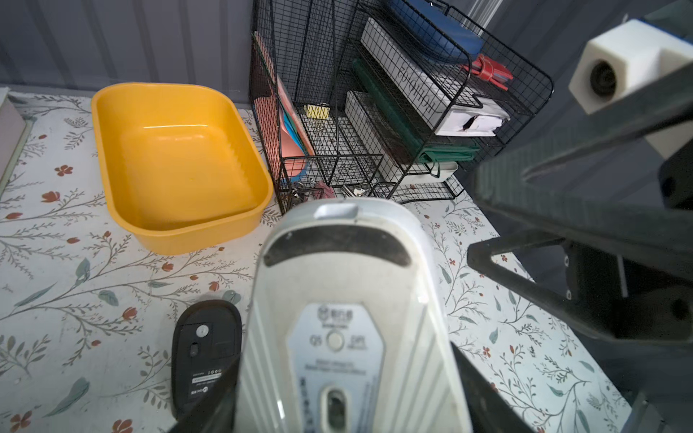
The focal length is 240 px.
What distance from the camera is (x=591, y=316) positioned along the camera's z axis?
0.418 ft

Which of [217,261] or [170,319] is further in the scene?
[217,261]

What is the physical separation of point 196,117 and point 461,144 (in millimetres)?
452

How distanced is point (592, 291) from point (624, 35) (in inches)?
4.68

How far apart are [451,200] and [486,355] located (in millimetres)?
302

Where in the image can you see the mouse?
[345,292]

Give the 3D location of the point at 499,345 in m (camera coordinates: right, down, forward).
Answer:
(0.240, 0.189, 0.378)

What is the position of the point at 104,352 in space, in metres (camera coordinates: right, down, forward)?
(-0.223, 0.118, 0.223)

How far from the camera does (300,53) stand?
1.568 feet

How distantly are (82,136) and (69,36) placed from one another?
147mm

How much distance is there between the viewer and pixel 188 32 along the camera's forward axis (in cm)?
39.7

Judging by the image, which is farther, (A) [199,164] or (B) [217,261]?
(A) [199,164]

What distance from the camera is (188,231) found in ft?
0.809

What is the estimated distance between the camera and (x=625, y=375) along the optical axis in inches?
17.22

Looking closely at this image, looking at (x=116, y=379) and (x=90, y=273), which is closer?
(x=116, y=379)

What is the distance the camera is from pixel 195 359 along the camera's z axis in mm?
220

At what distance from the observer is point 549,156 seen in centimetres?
7.1

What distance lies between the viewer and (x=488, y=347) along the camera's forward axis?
369mm

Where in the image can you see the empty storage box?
(112, 157)
